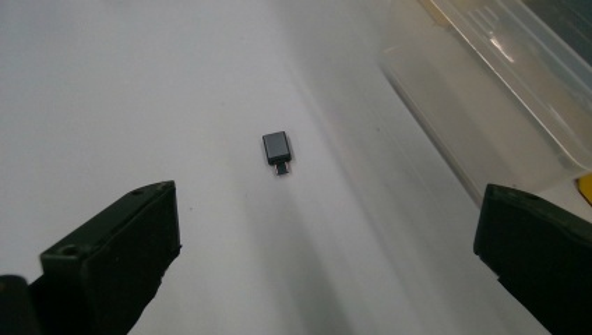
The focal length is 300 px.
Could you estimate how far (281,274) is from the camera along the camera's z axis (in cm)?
16.5

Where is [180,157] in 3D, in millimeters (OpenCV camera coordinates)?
(-73, -6, 192)

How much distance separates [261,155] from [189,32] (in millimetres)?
119

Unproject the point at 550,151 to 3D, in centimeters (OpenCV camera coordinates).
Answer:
(16.1, -1.0, 19.0)

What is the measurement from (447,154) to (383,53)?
87 mm

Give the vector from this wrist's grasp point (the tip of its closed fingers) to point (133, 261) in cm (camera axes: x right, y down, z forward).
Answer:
(-4.5, 1.5, -4.5)

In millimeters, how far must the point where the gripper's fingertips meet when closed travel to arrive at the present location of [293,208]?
70

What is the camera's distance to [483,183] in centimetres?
18.3

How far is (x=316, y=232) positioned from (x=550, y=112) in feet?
0.57

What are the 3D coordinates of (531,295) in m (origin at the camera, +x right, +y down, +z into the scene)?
(0.057, 0.031, 0.073)

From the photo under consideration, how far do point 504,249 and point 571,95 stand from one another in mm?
177

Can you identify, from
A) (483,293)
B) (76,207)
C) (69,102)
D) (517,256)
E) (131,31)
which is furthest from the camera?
(131,31)

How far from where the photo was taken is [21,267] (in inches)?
6.64

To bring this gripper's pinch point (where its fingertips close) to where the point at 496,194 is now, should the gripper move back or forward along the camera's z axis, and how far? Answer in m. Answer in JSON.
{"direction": "back", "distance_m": 0.032}

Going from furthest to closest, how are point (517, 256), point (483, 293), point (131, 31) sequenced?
point (131, 31), point (483, 293), point (517, 256)

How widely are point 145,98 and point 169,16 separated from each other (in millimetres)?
77

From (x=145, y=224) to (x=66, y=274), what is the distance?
0.02 metres

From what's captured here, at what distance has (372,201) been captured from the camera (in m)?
0.18

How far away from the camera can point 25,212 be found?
18.0 cm

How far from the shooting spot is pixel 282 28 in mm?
231

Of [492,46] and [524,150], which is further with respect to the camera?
[492,46]

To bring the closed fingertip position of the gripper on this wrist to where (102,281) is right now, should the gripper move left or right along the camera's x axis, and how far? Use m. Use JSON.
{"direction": "left", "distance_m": 0.046}

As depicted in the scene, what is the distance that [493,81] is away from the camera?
210 millimetres

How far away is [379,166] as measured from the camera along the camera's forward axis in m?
0.19

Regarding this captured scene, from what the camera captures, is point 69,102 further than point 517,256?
Yes

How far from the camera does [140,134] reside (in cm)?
19.8

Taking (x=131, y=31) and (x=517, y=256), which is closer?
(x=517, y=256)
